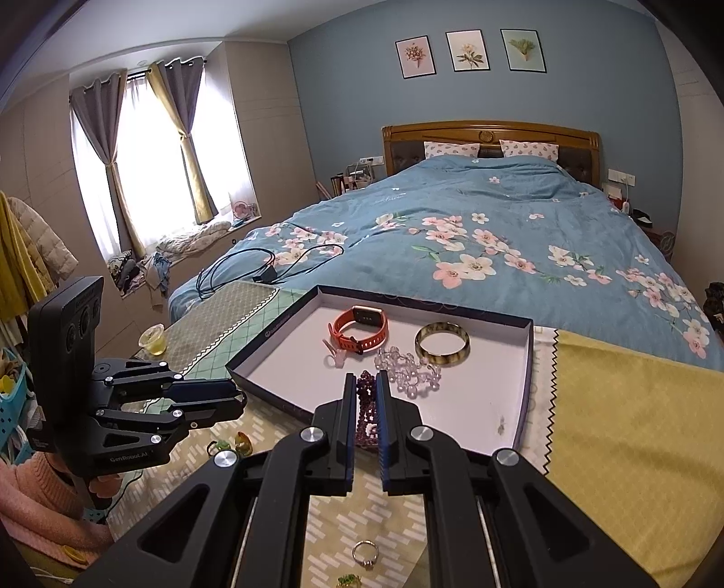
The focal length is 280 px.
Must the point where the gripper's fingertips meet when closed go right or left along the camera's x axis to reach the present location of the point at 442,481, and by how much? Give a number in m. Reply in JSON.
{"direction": "right", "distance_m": 0.019}

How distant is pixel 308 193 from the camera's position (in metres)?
2.768

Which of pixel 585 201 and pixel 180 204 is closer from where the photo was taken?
pixel 585 201

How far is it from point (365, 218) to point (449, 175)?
0.842 m

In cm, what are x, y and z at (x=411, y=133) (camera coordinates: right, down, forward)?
(39.5, -149.5, 194.2)

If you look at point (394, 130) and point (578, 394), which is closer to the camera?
point (578, 394)

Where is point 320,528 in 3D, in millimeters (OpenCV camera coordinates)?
(-32, 162, 161)

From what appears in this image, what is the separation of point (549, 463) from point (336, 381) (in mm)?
224

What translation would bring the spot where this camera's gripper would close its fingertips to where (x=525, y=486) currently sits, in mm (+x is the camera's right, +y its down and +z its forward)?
(41, 9, -76)

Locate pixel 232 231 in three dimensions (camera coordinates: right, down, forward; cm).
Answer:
(-114.1, -71.2, 216.5)

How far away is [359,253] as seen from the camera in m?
0.659

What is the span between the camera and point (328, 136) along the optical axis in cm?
241.5

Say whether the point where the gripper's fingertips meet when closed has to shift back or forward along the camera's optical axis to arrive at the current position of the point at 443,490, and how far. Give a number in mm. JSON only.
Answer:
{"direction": "back", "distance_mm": 74}

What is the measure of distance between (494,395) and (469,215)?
75.2 centimetres

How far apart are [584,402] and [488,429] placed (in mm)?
108

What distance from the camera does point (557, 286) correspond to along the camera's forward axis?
48.8 centimetres

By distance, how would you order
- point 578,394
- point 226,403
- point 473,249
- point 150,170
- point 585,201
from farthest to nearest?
point 150,170 > point 585,201 > point 473,249 > point 578,394 > point 226,403

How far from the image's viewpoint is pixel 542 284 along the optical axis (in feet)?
1.619

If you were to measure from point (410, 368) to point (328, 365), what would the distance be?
0.300 ft

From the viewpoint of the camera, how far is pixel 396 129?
78.65 inches

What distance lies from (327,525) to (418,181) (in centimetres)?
167.5

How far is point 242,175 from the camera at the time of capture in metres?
2.171

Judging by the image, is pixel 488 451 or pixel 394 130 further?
pixel 394 130

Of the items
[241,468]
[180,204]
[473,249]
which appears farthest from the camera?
[180,204]

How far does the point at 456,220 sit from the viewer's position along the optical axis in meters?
0.783

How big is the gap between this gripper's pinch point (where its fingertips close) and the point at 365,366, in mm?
170

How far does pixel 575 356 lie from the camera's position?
240 millimetres
